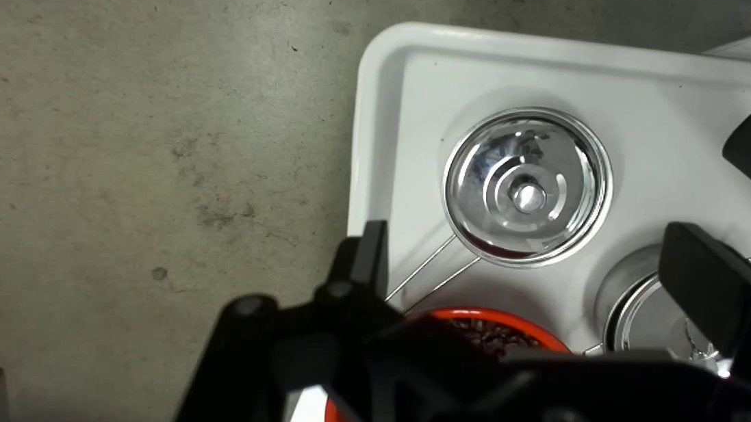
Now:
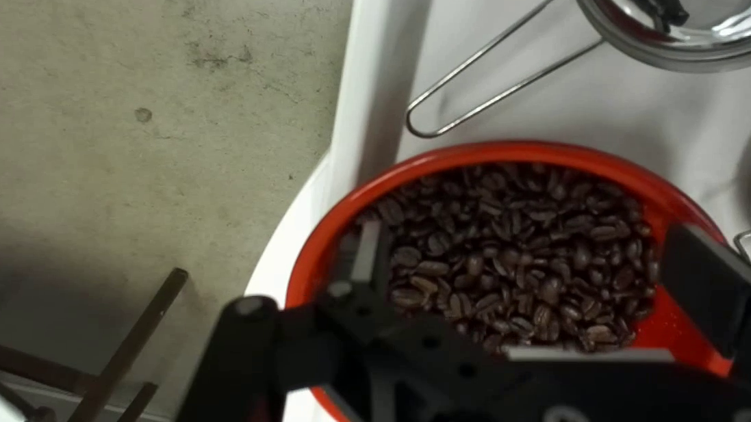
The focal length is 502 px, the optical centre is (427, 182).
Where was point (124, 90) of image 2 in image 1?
[142, 254]
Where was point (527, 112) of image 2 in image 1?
[453, 292]
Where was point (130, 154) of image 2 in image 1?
[147, 311]
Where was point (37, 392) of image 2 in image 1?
out of view
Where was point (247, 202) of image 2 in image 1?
hidden
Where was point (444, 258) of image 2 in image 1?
hidden
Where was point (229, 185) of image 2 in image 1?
hidden
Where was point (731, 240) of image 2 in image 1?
[593, 351]
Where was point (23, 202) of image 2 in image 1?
[45, 369]
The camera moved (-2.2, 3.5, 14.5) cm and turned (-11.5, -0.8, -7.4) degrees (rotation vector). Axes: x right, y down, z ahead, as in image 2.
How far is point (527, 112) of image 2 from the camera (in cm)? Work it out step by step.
Match in image 1: (453, 292)
Lens distortion: small
With the camera's turn undone = (453, 292) rotated by (11.5, 0.8, 7.4) degrees = (452, 193)
Shift in y = 193 - 112 = 81 px
Pixels from centre = 193 - 182 = 11 px
Depth = (focal length * move down - pixels from centre * move ahead) / shift = (502 * 3.5 - 11 * 14.5) / 81 = (1757 - 159.5) / 81 = 1597.5 / 81 = 19.7 cm
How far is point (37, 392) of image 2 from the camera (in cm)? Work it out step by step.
Match in image 1: out of view, so can't triangulate
Depth ≈ 100.4 cm
